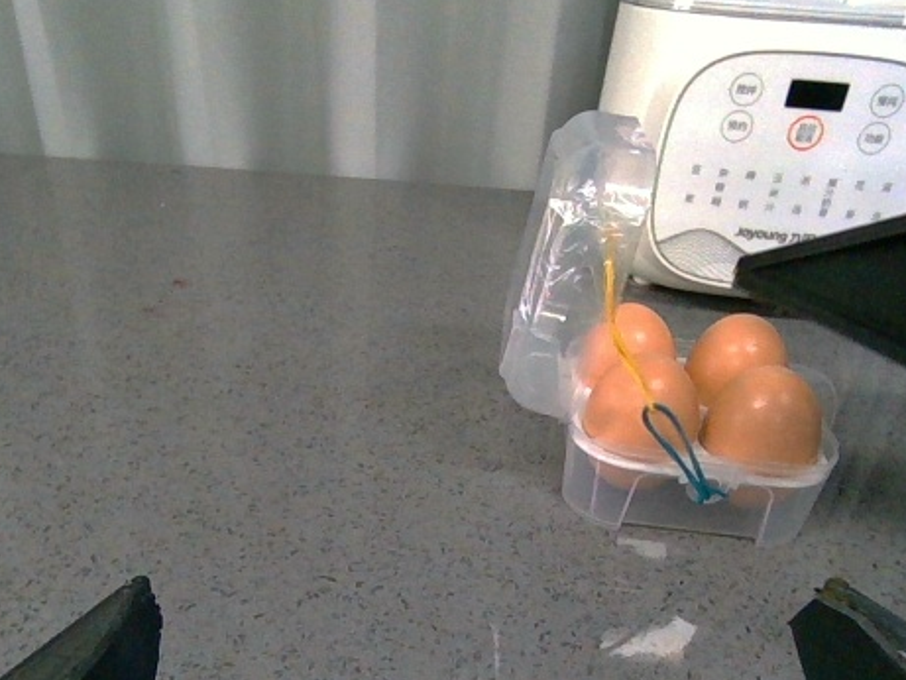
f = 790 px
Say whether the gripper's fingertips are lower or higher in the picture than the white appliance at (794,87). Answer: Lower
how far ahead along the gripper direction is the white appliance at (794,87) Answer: Roughly 38.8 cm
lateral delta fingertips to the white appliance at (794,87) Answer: 20.3 cm right
